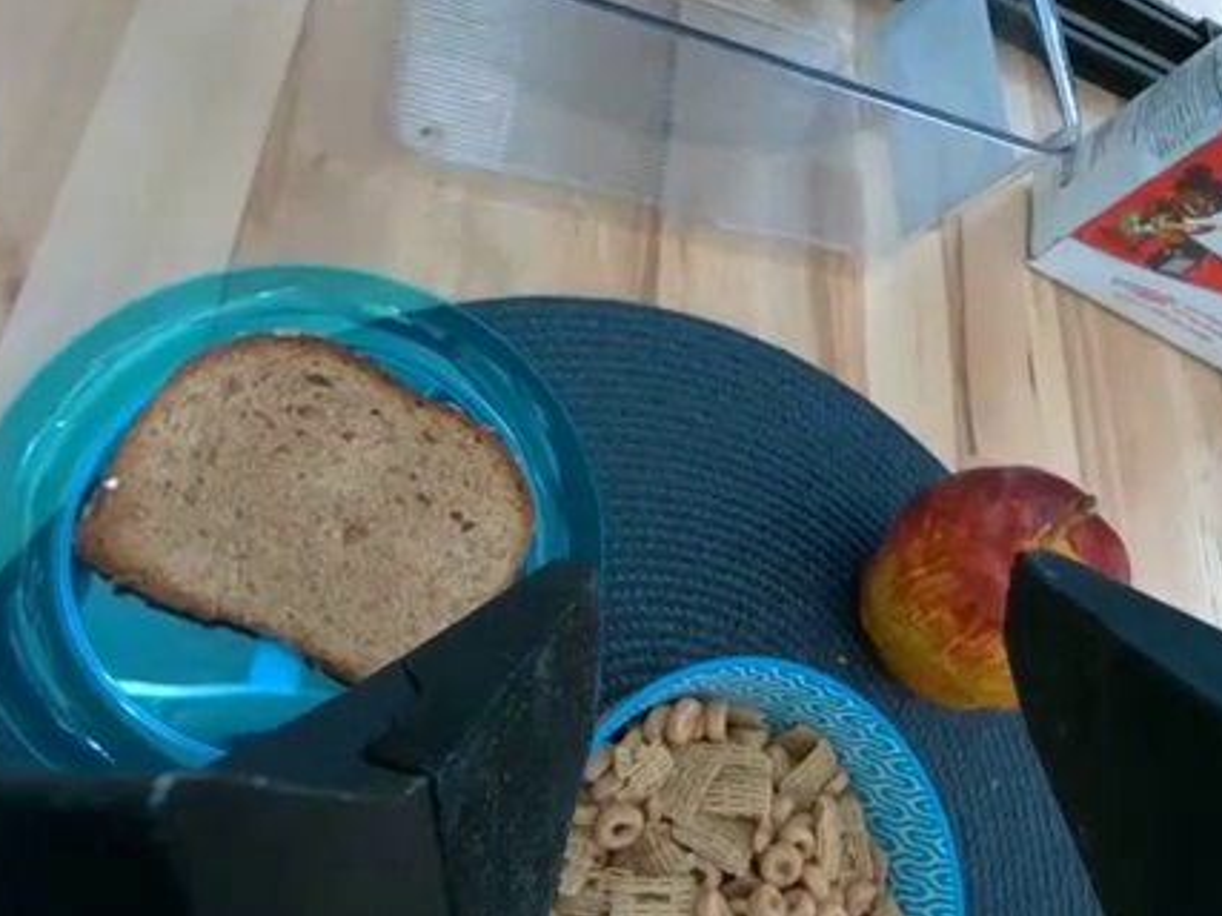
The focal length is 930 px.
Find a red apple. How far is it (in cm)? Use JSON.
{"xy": [980, 588], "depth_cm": 26.9}
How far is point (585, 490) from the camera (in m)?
0.288
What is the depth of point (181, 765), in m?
0.221
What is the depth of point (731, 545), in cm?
31.8
